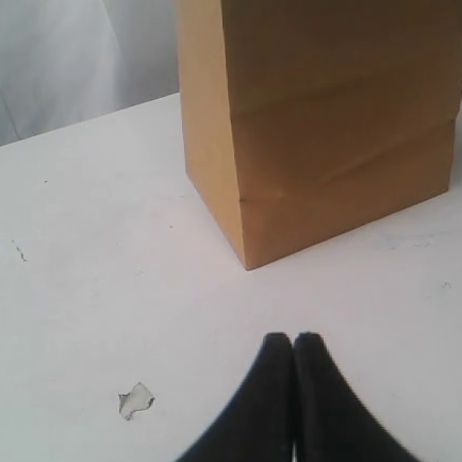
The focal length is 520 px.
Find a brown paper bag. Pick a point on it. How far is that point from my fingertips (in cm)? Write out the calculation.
Where the fingertips would meet: pixel (291, 371), depth ≈ 12.0 cm
Brown paper bag: pixel (320, 103), depth ≈ 34.9 cm
Forward = object depth − fingertip depth = 34.9 − 12.0 = 22.9 cm
Right of the fingertips ≈ 2.3 cm
Down from the fingertips ≈ -11.7 cm
Total distance = √(forward² + right² + down²) = √(22.9² + 2.3² + (-11.7)²) = 25.8 cm
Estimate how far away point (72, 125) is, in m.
0.732
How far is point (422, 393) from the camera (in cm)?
30.9
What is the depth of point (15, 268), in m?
0.454
